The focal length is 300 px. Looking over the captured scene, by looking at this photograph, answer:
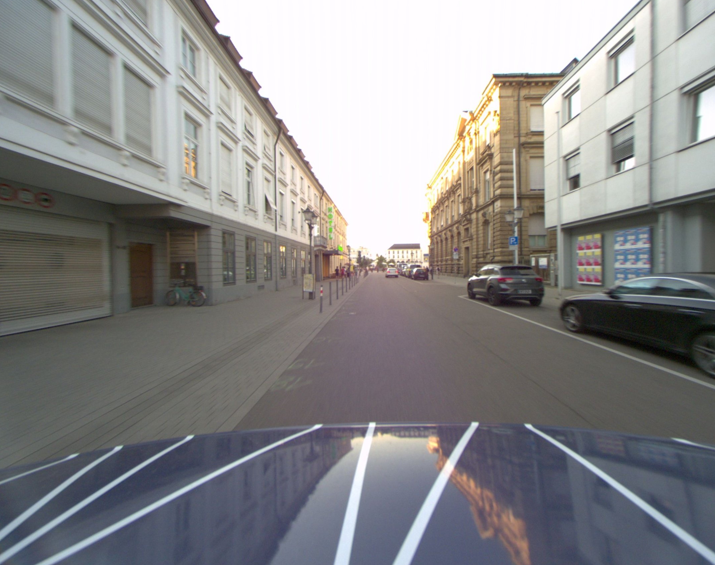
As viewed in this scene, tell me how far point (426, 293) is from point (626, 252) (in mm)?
9508

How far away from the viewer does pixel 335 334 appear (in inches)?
300

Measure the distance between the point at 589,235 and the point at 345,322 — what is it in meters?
14.4

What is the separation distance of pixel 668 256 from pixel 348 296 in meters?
14.0

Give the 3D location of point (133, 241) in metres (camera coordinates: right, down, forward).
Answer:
(-8.05, -1.51, 11.35)

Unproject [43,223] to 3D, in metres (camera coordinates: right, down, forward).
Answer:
(-8.18, -1.57, 8.35)

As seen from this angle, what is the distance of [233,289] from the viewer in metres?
14.6

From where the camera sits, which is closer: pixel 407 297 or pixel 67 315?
pixel 67 315

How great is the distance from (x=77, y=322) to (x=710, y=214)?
67.6 ft

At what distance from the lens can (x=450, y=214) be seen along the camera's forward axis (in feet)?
142

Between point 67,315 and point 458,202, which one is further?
point 458,202

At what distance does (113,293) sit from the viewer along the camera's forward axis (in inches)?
409

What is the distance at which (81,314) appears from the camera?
415 inches

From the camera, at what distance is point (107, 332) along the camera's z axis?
8435 millimetres

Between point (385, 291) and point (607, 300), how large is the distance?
1459cm

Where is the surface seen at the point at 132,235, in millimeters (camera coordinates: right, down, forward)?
(-8078, -1735, 11373)

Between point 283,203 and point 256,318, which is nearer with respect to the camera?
point 256,318

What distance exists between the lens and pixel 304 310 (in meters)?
12.4

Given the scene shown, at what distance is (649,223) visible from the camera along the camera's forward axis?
1170 centimetres

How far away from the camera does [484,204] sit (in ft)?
92.8

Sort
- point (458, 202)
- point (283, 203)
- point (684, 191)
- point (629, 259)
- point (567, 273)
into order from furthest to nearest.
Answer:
point (458, 202)
point (283, 203)
point (567, 273)
point (629, 259)
point (684, 191)

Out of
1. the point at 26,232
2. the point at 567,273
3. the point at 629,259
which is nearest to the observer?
the point at 26,232

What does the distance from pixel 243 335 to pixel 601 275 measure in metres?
16.4
